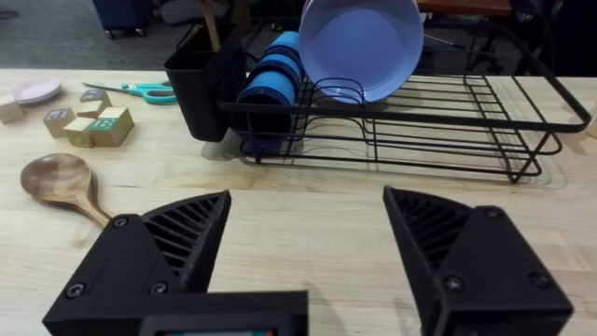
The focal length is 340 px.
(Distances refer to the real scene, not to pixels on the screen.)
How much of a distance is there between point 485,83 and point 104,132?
61.8 centimetres

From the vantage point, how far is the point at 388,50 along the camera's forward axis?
19.73 inches

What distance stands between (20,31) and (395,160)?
4791 mm

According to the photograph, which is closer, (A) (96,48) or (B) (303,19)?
(B) (303,19)

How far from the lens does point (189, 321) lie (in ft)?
0.328

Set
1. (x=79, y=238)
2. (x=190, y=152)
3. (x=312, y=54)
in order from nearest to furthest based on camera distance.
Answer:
1. (x=79, y=238)
2. (x=190, y=152)
3. (x=312, y=54)

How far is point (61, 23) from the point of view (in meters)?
3.917

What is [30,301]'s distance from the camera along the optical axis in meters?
0.303

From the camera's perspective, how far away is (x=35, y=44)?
134.38 inches

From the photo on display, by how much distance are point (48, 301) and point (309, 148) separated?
32.1 centimetres

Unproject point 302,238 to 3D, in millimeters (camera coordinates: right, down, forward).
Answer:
(0, 78, 353)

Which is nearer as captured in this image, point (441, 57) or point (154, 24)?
point (441, 57)

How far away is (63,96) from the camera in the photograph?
591 millimetres

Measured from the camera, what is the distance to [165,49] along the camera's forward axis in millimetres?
3253

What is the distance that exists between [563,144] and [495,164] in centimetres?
12.1

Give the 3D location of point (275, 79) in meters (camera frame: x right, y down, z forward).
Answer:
(-0.034, -0.105, 0.430)

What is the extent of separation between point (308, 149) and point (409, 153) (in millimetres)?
137

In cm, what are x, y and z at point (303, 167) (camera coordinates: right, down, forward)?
(0.1, 0.5, 43.9)

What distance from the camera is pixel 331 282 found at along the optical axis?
314 millimetres

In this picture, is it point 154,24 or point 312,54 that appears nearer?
point 312,54

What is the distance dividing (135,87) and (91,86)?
0.318ft

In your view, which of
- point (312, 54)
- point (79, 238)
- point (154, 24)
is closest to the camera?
point (79, 238)

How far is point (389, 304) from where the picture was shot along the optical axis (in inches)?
11.69
